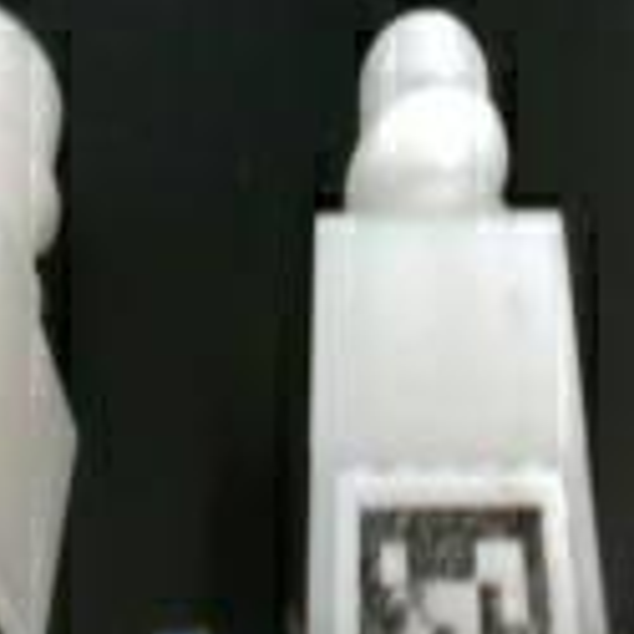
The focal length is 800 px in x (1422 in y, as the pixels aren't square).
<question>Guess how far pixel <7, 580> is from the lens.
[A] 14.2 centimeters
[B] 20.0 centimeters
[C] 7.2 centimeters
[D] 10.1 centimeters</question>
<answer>D</answer>
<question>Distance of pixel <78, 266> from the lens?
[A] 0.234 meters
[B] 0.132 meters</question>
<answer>B</answer>
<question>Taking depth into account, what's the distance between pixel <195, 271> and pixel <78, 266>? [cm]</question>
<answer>1.8 centimeters</answer>
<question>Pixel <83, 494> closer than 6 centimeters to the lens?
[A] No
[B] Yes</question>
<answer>A</answer>
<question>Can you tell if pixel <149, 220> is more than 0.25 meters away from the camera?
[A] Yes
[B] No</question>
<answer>B</answer>
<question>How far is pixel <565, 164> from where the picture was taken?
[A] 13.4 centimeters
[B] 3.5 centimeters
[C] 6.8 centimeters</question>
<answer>A</answer>
